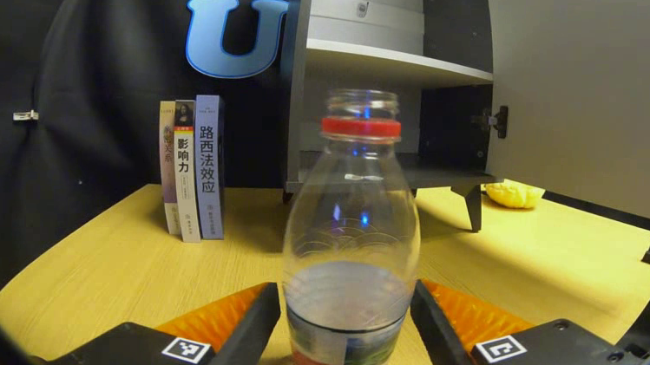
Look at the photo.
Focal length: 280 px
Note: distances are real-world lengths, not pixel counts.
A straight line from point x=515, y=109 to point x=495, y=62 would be 10.8 cm long.
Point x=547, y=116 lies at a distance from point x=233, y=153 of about 70.2 cm.
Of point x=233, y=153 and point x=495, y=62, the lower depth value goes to point x=495, y=62.
